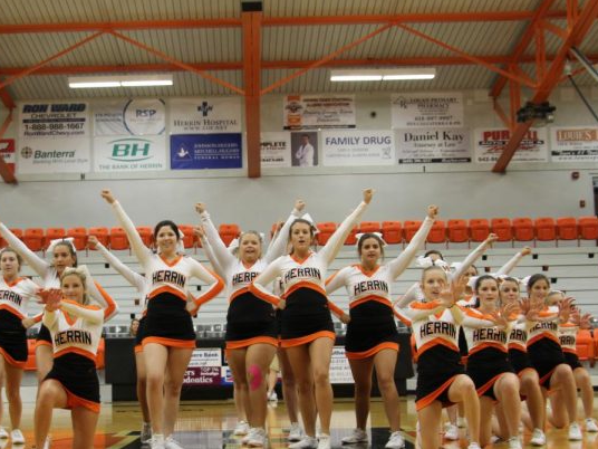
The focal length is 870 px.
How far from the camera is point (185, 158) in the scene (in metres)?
22.4

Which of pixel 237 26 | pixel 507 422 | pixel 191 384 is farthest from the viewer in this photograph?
pixel 237 26

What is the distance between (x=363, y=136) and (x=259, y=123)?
129 inches

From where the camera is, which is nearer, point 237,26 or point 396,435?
point 396,435

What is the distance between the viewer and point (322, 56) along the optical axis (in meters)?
21.2

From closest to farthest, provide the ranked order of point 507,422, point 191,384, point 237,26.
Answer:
point 507,422 → point 191,384 → point 237,26

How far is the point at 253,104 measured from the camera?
19712mm

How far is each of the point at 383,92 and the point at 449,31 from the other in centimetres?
296

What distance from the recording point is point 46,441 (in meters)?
6.22

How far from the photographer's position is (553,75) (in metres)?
19.1

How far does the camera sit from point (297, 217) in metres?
7.23

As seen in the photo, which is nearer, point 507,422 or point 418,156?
point 507,422

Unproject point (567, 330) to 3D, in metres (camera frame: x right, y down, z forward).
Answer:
(2.52, 0.99, 8.36)

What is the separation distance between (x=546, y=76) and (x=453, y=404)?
13.8 m

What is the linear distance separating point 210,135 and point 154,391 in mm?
16402

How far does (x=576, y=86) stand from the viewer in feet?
73.6

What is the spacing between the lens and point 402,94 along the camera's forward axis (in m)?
23.0

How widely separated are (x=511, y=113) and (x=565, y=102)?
6.04 feet

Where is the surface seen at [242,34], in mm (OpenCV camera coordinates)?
(-1239, -4162, 19009)

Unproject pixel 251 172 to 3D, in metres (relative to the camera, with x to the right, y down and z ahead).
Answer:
(-1.22, -1.33, 22.17)

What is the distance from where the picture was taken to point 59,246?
23.9 ft

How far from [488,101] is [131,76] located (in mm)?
9286
